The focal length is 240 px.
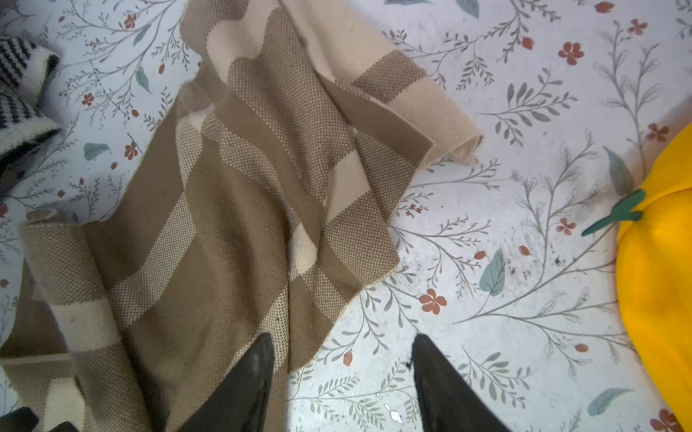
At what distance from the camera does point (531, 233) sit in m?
0.181

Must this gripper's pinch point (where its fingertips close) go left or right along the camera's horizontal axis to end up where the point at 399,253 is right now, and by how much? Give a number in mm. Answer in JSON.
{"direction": "right", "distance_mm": 45}

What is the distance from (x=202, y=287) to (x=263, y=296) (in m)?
0.062

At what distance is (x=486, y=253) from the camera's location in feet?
0.608

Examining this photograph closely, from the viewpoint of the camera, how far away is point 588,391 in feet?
0.553

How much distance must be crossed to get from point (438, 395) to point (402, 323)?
0.125 metres

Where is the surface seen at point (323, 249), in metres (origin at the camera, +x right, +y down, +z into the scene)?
(-0.016, 0.028, 0.196)

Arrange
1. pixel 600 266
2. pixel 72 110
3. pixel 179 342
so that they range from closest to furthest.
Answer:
pixel 600 266, pixel 179 342, pixel 72 110

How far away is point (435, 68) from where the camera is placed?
0.202 metres

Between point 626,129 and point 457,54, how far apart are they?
132mm

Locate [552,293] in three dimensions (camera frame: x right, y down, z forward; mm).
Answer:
(153, 55, 176)

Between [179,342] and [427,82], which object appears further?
[179,342]

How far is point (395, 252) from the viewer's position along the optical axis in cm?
18.0

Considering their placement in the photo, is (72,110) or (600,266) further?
(72,110)

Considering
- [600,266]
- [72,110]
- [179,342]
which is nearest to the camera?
[600,266]

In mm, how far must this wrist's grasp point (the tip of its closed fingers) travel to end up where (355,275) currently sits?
94

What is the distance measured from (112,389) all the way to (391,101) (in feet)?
0.978

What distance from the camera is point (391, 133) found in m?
0.178

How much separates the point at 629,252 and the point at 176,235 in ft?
1.143

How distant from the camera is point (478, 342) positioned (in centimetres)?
18.2

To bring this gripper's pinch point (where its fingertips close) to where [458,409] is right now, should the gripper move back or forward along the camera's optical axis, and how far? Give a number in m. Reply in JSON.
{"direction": "back", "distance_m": 0.034}

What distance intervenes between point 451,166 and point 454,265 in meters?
0.074

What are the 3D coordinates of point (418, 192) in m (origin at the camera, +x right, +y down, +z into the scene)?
(0.061, -0.015, 0.197)

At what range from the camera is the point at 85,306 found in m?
0.184

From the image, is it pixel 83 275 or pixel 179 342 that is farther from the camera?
pixel 179 342

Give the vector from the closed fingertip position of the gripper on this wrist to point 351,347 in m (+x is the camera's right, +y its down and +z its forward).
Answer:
(0.006, 0.052, 0.102)

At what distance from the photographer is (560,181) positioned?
181 millimetres
